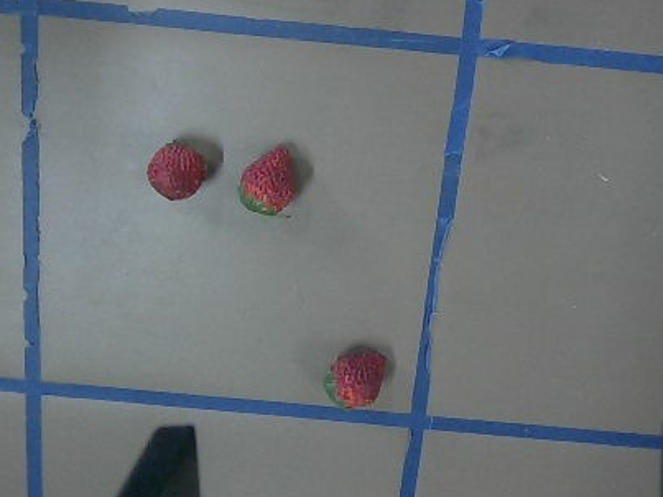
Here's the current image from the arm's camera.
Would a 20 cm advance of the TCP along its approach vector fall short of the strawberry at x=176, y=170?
Yes.
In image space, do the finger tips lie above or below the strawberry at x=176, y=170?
Below.
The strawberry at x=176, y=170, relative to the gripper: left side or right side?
Left.
